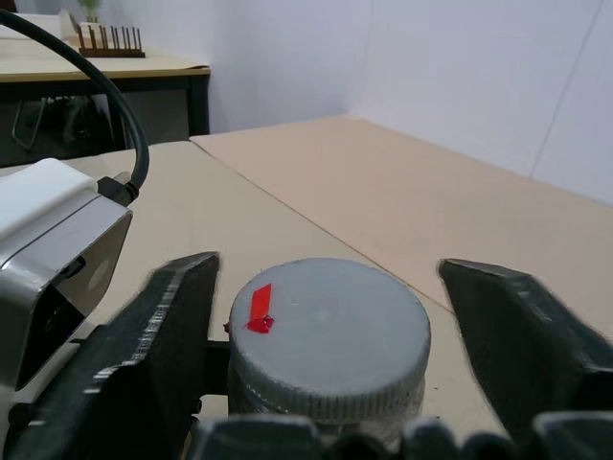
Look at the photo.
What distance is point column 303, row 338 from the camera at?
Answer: 8.0 centimeters.
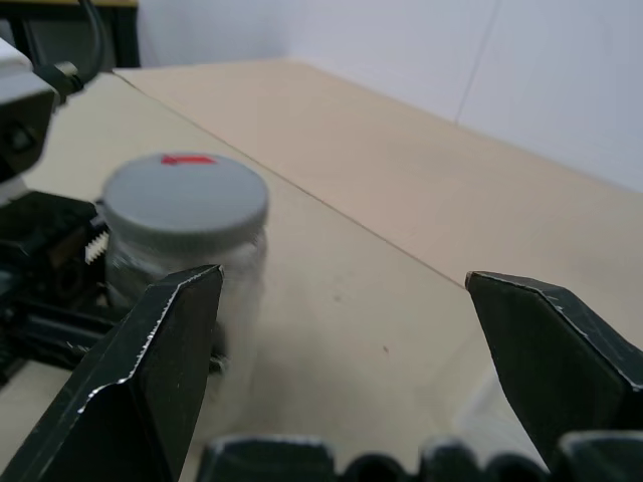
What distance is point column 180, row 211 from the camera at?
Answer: 11.7 centimeters.
